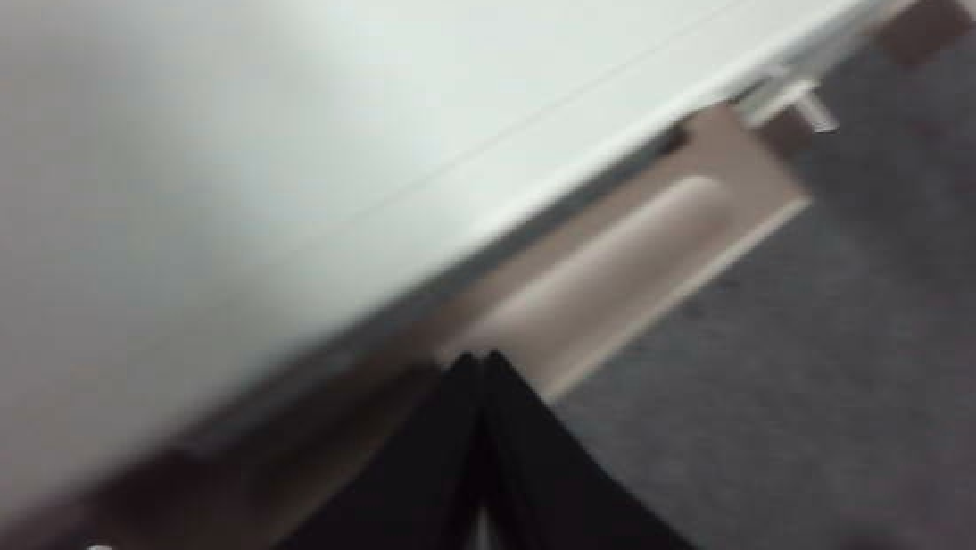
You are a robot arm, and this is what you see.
1. In the camera on the hand, the tan handle seen at (648, 259) is how much up or down from the gripper center line (mm)? No need to be exact. Reply in plain English.
Aligning the fingers with the tan handle seen at (648, 259), as seen in the wrist camera, takes a vertical move of 7 mm up.
2. how much do we shift the wrist sideways to center the fingers on the tan handle seen at (648, 259)
Report lengths in mm. No need to be exact. Reply in plain English.
Centering the tool tip on the tan handle seen at (648, 259) calls for a sideways translation of 29 mm right.
